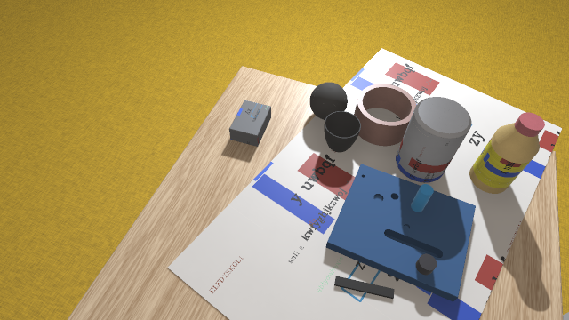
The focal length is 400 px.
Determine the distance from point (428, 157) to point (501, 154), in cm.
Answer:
9.3 centimeters
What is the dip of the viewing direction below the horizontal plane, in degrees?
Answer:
53°
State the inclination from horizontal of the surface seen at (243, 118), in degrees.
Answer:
0°
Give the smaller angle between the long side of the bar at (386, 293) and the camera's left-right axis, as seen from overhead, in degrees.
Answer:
13°
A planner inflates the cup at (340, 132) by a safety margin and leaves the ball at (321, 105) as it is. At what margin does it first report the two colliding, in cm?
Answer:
0.8 centimeters
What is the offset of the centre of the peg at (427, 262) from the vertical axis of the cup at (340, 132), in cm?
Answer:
22.6 centimeters
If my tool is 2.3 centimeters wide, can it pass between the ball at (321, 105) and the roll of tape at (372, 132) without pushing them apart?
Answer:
nope
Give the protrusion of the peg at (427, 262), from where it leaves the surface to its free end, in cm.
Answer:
1.5 centimeters
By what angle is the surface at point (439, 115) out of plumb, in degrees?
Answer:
90°
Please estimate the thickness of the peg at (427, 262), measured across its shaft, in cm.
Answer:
2.1 centimeters
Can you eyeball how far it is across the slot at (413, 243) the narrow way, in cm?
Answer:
1.3 centimeters
